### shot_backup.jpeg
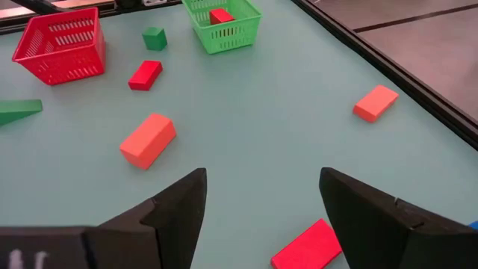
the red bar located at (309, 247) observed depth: 20.3 cm
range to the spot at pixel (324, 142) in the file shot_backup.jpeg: 29.2 cm
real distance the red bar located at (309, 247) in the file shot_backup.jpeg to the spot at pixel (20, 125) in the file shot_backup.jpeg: 39.3 cm
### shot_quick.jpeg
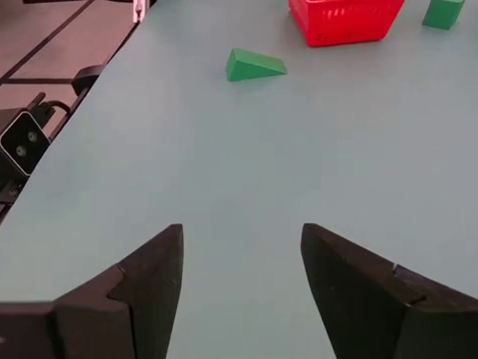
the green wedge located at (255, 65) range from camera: 34.0 cm
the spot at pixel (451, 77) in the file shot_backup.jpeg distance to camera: 163.9 cm
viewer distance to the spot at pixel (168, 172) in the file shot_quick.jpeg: 26.2 cm
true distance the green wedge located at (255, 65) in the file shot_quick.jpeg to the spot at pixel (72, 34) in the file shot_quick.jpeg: 271.5 cm
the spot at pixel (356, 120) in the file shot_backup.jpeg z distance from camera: 31.3 cm
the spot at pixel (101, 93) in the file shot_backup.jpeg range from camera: 36.5 cm
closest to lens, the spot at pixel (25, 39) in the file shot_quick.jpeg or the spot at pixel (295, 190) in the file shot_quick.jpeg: The spot at pixel (295, 190) in the file shot_quick.jpeg
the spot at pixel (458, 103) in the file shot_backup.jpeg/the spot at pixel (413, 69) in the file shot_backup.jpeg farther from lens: The spot at pixel (413, 69) in the file shot_backup.jpeg
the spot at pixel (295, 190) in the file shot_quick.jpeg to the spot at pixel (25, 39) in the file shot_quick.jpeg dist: 305.0 cm
